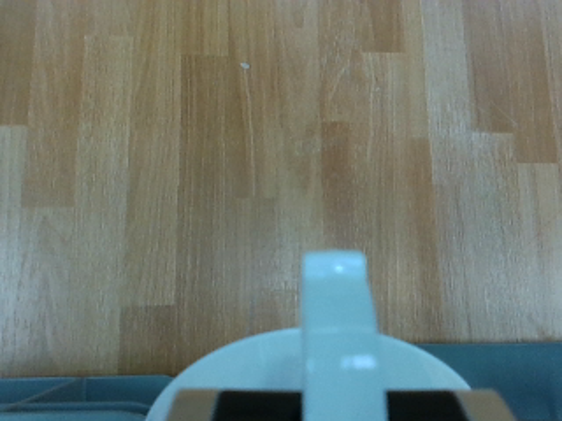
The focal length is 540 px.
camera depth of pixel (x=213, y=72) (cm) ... 31
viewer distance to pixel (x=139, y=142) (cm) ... 30
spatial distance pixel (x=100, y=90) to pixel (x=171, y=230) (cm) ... 9
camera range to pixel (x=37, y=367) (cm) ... 27
